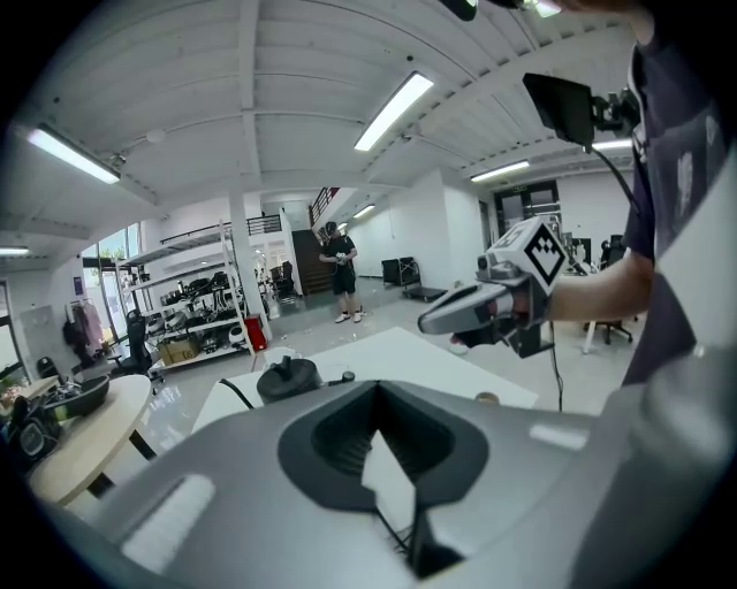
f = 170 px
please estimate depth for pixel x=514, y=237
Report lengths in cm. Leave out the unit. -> 17.6
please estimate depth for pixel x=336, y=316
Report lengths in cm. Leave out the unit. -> 339.5
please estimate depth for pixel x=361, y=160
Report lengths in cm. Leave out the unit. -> 268.0
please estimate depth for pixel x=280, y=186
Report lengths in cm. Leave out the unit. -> 252.4
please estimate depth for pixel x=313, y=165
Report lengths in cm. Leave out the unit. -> 254.0
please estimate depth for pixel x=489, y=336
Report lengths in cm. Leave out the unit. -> 21.1
